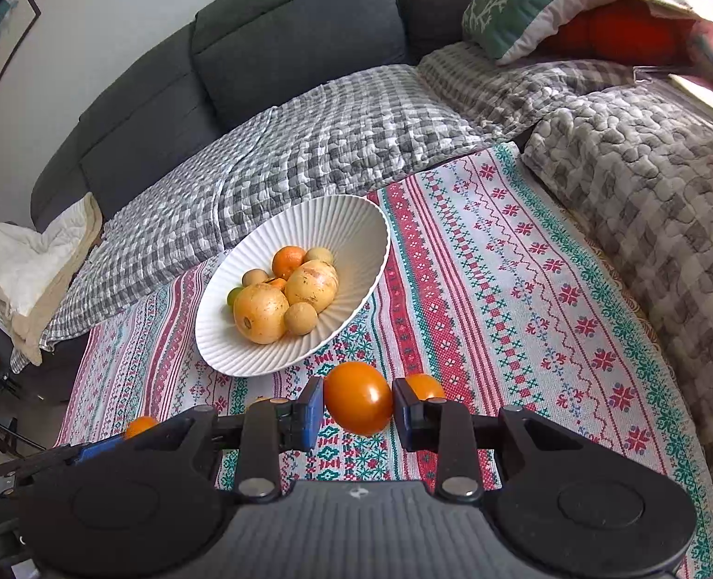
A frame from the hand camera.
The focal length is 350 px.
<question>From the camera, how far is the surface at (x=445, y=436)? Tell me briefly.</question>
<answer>Along the camera's viewing axis, the surface at (x=445, y=436) is 75 millimeters out.</answer>
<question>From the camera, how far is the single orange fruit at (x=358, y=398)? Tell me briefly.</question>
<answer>Along the camera's viewing axis, the single orange fruit at (x=358, y=398) is 126 millimeters out.</answer>
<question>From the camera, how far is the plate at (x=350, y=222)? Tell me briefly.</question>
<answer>Along the camera's viewing axis, the plate at (x=350, y=222) is 335 millimeters out.</answer>
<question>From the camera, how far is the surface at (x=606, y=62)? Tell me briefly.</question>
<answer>Along the camera's viewing axis, the surface at (x=606, y=62) is 294 millimeters out.</answer>
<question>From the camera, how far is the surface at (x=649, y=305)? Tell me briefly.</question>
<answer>Along the camera's viewing axis, the surface at (x=649, y=305) is 181 millimeters out.</answer>
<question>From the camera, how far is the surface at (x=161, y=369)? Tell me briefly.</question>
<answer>Along the camera's viewing axis, the surface at (x=161, y=369) is 353 millimeters out.</answer>
